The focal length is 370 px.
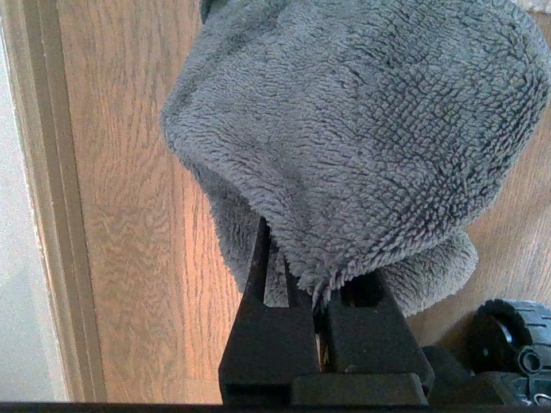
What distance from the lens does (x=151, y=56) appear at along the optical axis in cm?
42.7

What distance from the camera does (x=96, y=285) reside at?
56.2 centimetres

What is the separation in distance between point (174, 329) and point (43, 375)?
0.19m

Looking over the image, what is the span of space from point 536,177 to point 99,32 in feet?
1.84

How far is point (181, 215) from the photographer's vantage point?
1.678 feet

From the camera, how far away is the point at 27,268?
44.9cm

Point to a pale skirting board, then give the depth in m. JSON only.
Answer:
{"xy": [48, 200], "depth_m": 0.451}

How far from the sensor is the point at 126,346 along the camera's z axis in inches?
24.16

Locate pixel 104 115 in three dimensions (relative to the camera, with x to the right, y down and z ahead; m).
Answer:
(-0.209, -0.111, 0.453)

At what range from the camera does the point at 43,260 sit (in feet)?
1.53

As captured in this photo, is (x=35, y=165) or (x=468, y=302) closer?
(x=35, y=165)

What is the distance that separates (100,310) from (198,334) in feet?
0.52

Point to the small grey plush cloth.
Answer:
[359, 132]

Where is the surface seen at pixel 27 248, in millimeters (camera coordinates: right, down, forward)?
(-298, 51, 443)

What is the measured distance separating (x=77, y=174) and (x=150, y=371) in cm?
36.6

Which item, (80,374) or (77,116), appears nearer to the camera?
(77,116)

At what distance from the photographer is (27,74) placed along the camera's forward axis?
39.4cm

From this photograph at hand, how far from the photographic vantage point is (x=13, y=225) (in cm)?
41.7
